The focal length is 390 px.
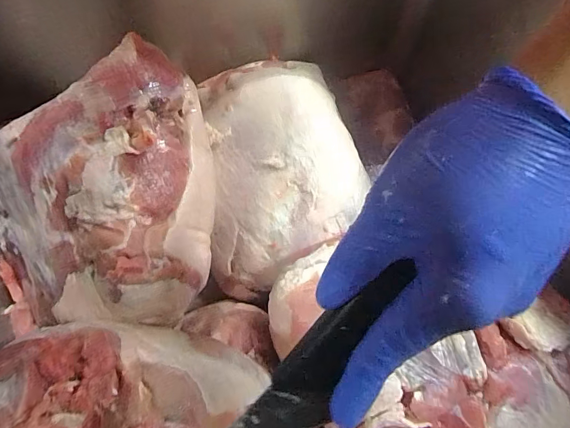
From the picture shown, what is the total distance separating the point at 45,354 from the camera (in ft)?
0.993

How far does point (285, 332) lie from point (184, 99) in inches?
10.40

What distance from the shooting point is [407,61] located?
0.648 meters

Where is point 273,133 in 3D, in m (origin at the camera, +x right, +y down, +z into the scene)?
(-0.015, -0.099, 0.479)

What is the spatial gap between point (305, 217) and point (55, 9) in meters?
0.391

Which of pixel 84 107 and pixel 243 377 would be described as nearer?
pixel 243 377

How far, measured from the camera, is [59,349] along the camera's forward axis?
31.2 centimetres

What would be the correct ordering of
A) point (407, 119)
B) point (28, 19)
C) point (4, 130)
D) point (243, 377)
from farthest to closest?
point (407, 119) → point (28, 19) → point (4, 130) → point (243, 377)

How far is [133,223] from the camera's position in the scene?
338 millimetres

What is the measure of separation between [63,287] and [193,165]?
7.30 inches

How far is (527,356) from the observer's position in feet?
1.146

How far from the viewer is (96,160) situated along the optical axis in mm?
339

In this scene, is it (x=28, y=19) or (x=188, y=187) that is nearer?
(x=188, y=187)

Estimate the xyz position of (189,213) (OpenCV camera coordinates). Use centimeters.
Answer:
(-9.2, -0.1, 37.4)

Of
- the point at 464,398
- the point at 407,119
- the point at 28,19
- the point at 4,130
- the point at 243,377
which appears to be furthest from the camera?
the point at 407,119

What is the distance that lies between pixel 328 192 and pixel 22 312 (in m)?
0.389

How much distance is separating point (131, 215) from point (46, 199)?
0.348 ft

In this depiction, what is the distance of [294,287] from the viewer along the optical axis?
1.373 feet

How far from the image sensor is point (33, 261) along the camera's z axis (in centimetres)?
42.4

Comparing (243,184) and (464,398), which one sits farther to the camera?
(243,184)

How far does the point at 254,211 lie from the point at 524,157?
0.354m

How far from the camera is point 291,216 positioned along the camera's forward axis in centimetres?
46.9

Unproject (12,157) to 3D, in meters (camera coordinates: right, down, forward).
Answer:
(-0.283, -0.059, 0.397)
